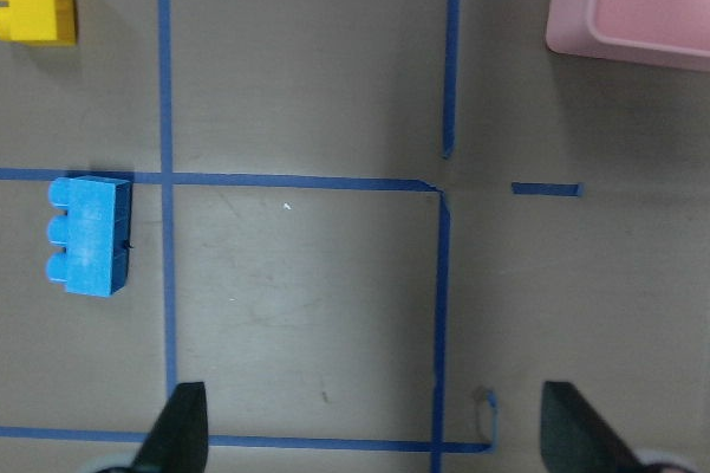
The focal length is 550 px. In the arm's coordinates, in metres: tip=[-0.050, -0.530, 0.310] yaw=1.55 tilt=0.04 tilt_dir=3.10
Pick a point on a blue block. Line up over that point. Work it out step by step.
Blue block: at (91, 233)
Going straight down, the gripper lands at: (352, 233)
Gap right in the picture ≈ -0.212 m
Gap up in the picture ≈ 0.010 m
Picture right, in the arm's axes = (cos(yaw), sin(yaw)) = (cos(1.55), sin(1.55)) = (0.021, 1.000)
Picture up, in the arm's axes = (-sin(yaw), cos(yaw)) = (-1.000, 0.021)
Move = gap right * picture right + gap up * picture up = -0.212 * (0.021, 1.000) + 0.010 * (-1.000, 0.021) = (-0.014, -0.212) m
New position = tip + move = (-0.050, -0.530) + (-0.014, -0.212) = (-0.064, -0.742) m
Length of the move = sqrt((-0.014)^2 + (-0.212)^2) = 0.212 m
Lined up before moving (within 0.02 m)? 0.212 >= 0.02, so no
